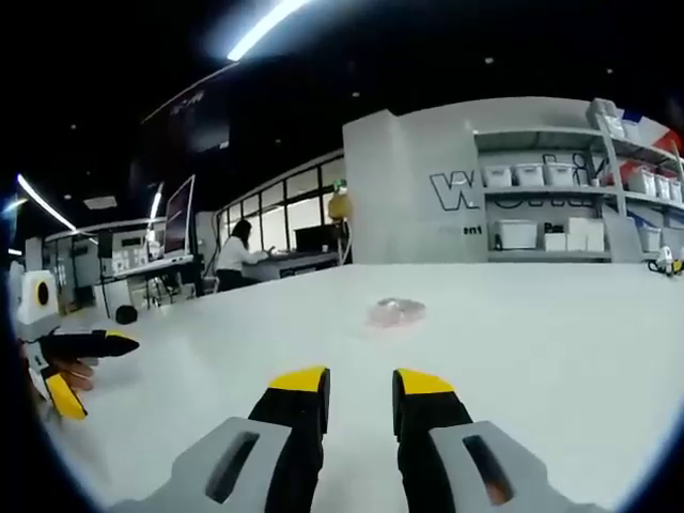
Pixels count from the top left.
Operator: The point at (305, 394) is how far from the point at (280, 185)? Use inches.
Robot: Approximately 192.3 in
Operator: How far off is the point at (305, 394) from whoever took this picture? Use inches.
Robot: Approximately 3.1 in
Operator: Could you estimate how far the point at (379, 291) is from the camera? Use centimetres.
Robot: Approximately 55.6 cm
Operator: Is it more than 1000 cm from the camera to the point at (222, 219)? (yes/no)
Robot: No
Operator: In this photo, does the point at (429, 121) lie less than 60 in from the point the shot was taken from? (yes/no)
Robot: No
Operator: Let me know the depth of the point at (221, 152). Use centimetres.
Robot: Approximately 314.8 cm
